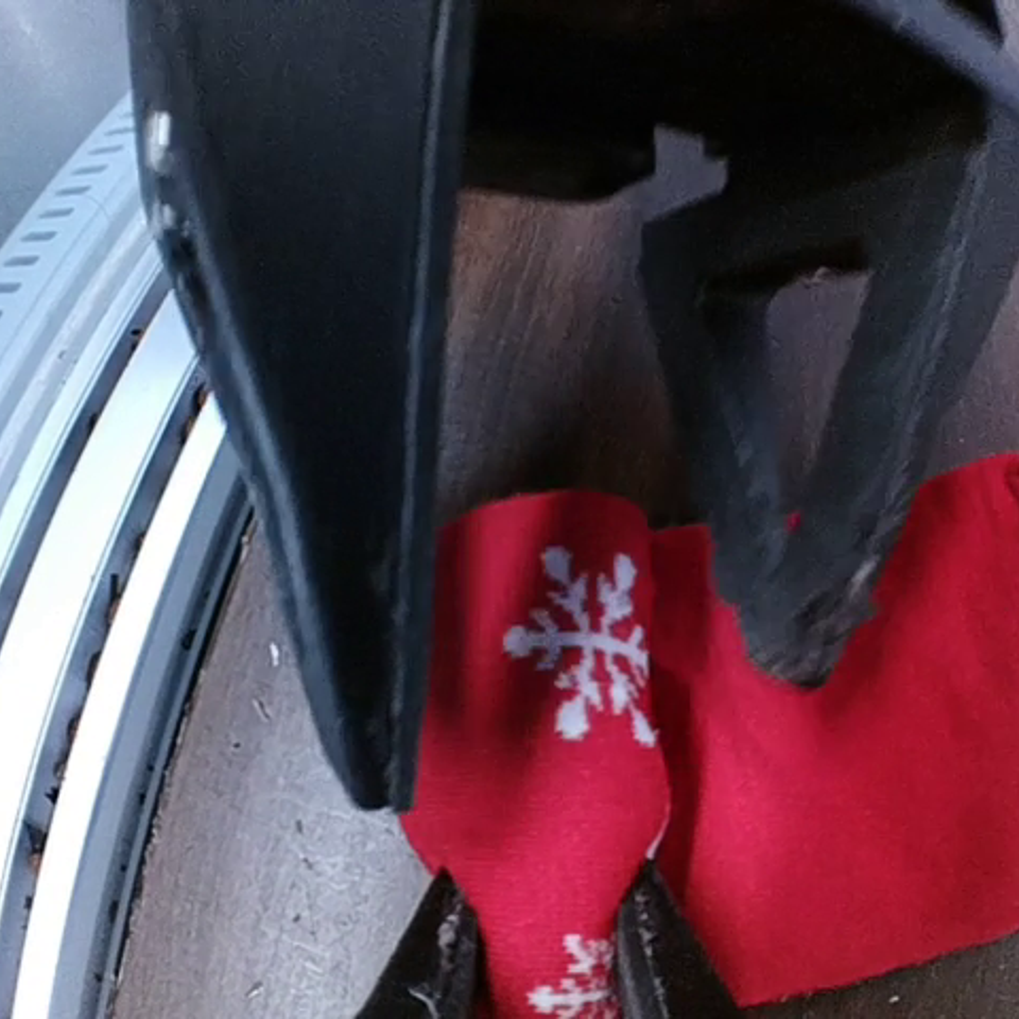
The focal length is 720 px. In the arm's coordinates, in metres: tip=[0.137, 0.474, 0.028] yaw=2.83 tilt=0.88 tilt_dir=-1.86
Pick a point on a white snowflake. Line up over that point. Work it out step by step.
White snowflake: pixel (544, 637)
Where the gripper would land: (549, 892)
Error right in the image ≈ 0.000 m
Error up in the image ≈ 0.032 m
Image right, in the arm's axes = (cos(yaw), sin(yaw)) = (cos(2.83), sin(2.83)) = (-0.952, 0.307)
Image up, in the arm's axes = (-sin(yaw), cos(yaw)) = (-0.307, -0.952)
Move = error right · image right + error up · image up = 0.000 · (-0.952, 0.307) + 0.032 · (-0.307, -0.952) = (-0.010, -0.030) m
New position = tip + move = (0.137, 0.474) + (-0.010, -0.030) = (0.127, 0.444) m
Distance to move = √((-0.010)² + (-0.030)²) = 0.032 m
Lined up before moving (within 0.02 m)? 0.032 ≥ 0.02, so no
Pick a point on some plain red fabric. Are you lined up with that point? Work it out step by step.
Plain red fabric: pixel (879, 822)
Where the gripper would land: (549, 892)
Error right in the image ≈ 0.052 m
Error up in the image ≈ 0.006 m
Image right, in the arm's axes = (cos(yaw), sin(yaw)) = (cos(2.83), sin(2.83)) = (-0.952, 0.307)
Image up, in the arm's axes = (-sin(yaw), cos(yaw)) = (-0.307, -0.952)
Move = error right · image right + error up · image up = 0.052 · (-0.952, 0.307) + 0.006 · (-0.307, -0.952) = (-0.051, 0.010) m
New position = tip + move = (0.137, 0.474) + (-0.051, 0.010) = (0.086, 0.484) m
Distance to move = √((-0.051)² + 0.010²) = 0.052 m
Lined up (within 0.02 m)? 0.052 ≥ 0.02, so no
